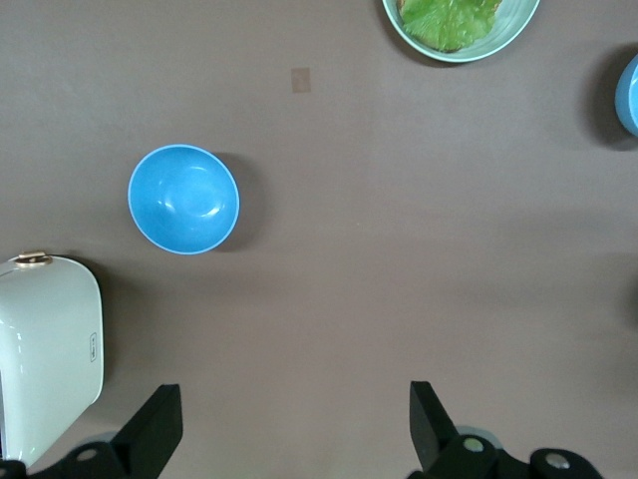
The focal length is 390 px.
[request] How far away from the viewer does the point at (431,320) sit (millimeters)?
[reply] 569 millimeters
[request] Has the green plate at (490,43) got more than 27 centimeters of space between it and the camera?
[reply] Yes
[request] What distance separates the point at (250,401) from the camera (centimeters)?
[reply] 59.3 centimeters
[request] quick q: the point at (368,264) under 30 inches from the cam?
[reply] Yes
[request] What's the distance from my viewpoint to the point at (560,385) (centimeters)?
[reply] 59.8 centimeters
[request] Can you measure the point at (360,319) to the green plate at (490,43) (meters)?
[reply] 0.399 meters
